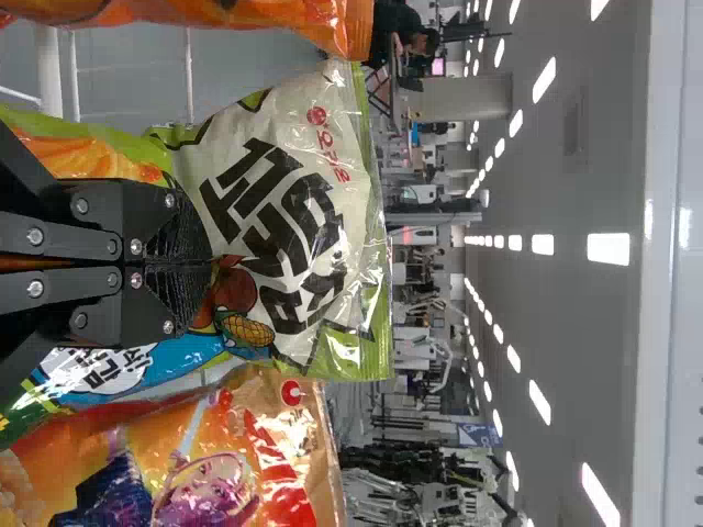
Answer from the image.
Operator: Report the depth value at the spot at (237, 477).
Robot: 227 millimeters or so.
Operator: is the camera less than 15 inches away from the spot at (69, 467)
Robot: Yes
